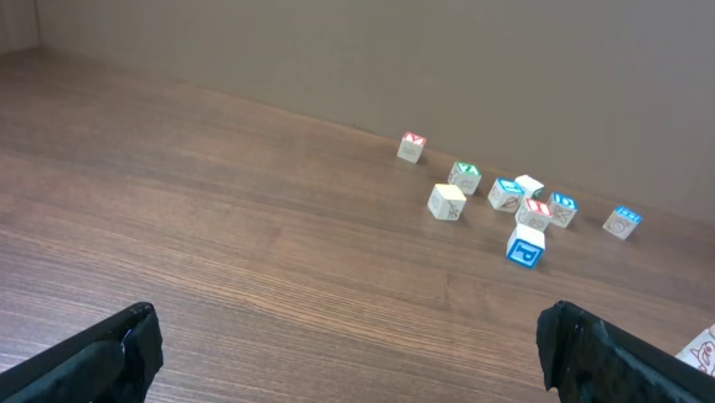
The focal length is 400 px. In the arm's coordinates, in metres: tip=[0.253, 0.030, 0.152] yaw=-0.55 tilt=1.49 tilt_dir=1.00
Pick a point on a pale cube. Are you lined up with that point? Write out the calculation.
Pale cube: pixel (447, 199)
Going straight down, the gripper lands: below the image
Gap right in the image ≈ 0.139 m
Gap up in the image ≈ 0.316 m
Image right, in the arm's axes = (cos(yaw), sin(yaw)) = (cos(-0.55), sin(-0.55)) = (0.853, -0.523)
Image up, in the arm's axes = (-sin(yaw), cos(yaw)) = (0.523, 0.853)
Move = gap right × image right + gap up × image up = 0.139 × (0.853, -0.523) + 0.316 × (0.523, 0.853) = (0.284, 0.197) m
Goal = tip + move = (0.253, 0.030) + (0.284, 0.197) = (0.537, 0.227) m
Distance to move = √(0.284² + 0.197²) = 0.346 m
Lined up (within 0.02 m)? 0.346 ≥ 0.02, so no
